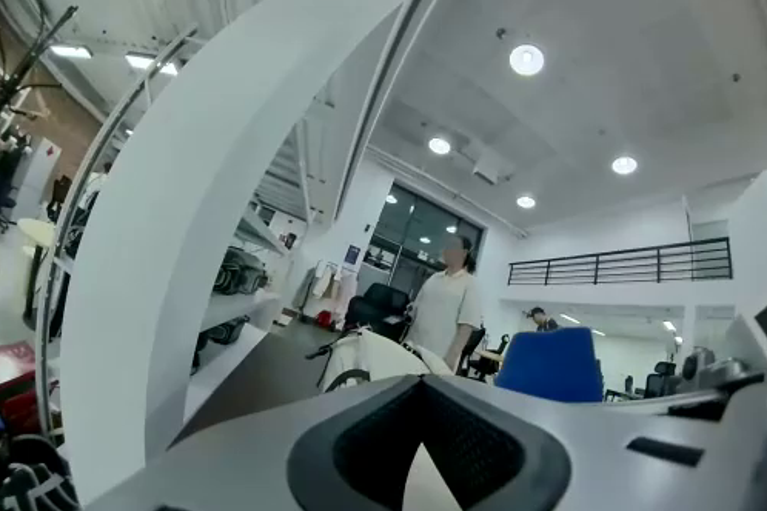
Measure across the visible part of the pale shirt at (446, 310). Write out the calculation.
Physical size ≈ 47.4 cm
Edge pixels: (417, 296), (479, 327)
Apparent size = √((479 - 417)² + (327 - 296)²) = 69 px
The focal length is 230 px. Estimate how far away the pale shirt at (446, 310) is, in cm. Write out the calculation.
Depth = focal length · physical size / apparent size = 230 · 47.4 / 69 = 158.0 cm
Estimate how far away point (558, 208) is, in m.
6.615
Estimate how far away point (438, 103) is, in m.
4.974
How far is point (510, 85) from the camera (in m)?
3.947
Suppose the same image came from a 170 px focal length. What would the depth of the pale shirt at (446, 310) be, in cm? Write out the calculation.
Depth = focal length · physical size / apparent size = 170 · 47.4 / 69 = 116.8 cm
